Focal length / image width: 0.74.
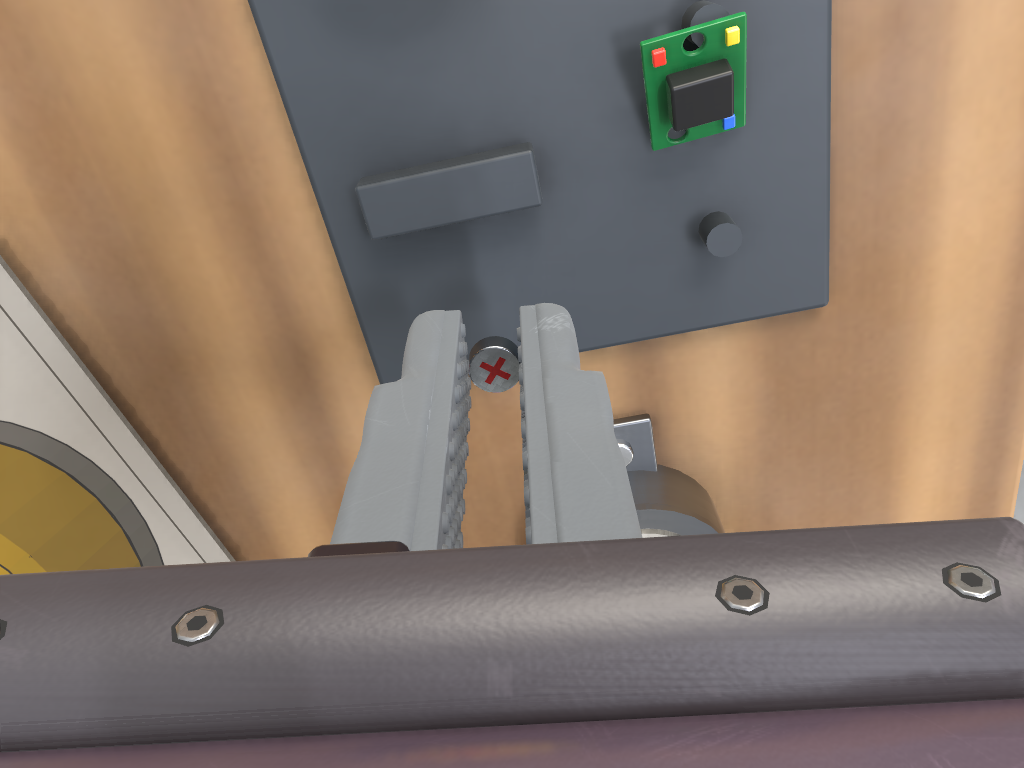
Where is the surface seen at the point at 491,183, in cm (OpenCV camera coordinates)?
(-0.5, -4.8, 18.4)

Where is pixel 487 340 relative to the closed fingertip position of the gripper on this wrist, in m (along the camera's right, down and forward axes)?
(-0.001, -0.002, 0.001)

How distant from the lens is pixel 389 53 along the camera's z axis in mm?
177

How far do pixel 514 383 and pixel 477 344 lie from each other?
12mm

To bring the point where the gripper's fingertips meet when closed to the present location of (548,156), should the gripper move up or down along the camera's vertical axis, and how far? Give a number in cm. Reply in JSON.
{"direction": "up", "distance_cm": 4.9}

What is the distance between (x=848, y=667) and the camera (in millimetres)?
63

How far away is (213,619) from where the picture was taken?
0.234 ft

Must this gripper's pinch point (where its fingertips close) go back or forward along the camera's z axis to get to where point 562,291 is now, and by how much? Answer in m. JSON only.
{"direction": "forward", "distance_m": 0.045}

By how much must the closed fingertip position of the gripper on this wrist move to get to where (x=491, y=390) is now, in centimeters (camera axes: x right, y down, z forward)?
(-0.1, 0.9, 0.3)

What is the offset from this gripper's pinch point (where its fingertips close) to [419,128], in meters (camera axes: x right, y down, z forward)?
(-0.019, -0.055, 0.023)

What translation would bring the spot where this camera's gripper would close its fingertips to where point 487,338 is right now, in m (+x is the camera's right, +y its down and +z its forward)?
(-0.001, -0.002, 0.001)

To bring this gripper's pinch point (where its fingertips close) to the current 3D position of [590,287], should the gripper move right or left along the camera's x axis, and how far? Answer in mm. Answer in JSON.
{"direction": "right", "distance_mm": 25}

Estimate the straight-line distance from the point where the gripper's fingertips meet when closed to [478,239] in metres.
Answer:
0.05

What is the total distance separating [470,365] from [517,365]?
1.0 centimetres

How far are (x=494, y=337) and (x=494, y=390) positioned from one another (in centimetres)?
1.2

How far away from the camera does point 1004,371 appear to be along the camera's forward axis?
23.0 cm

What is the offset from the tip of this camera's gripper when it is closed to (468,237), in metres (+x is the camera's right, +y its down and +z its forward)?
(-0.008, -0.031, 0.037)

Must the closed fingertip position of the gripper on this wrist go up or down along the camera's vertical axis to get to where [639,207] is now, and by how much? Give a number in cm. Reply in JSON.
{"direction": "up", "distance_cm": 3.8}

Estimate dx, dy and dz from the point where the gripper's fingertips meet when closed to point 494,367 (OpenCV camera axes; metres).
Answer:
(0.000, 0.004, 0.000)

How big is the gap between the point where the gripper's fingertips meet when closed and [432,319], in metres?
0.02
